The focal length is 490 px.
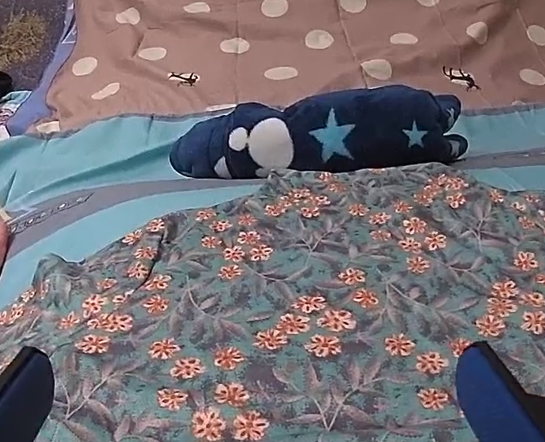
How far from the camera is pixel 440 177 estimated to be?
448mm

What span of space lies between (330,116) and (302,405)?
0.368m

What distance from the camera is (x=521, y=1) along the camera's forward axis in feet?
3.602

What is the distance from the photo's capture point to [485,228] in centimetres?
37.5

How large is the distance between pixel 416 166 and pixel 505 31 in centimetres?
86.0

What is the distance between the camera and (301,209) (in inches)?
16.79

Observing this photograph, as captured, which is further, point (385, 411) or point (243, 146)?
point (243, 146)

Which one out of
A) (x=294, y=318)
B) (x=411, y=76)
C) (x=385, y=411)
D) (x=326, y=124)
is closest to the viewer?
(x=385, y=411)

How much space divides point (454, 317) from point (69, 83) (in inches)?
42.22

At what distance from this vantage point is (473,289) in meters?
0.308

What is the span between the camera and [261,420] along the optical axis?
0.755 ft

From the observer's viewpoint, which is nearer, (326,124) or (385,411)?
(385,411)

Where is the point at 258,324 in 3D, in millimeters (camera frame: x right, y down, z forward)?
(-9, 64, 298)

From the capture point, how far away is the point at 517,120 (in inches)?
32.84

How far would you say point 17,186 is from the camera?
74.4cm

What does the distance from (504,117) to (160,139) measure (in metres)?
0.641

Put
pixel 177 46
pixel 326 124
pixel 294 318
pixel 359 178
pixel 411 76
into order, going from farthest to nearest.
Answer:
pixel 177 46, pixel 411 76, pixel 326 124, pixel 359 178, pixel 294 318

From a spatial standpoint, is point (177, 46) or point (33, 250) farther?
point (177, 46)

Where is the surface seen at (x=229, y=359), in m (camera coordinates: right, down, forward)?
(-0.025, 0.079, 0.270)

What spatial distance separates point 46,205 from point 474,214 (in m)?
0.563

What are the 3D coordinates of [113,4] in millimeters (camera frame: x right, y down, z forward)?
(-433, -595, 1189)

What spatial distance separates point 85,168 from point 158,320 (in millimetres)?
517

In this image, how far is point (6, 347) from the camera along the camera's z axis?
319 millimetres
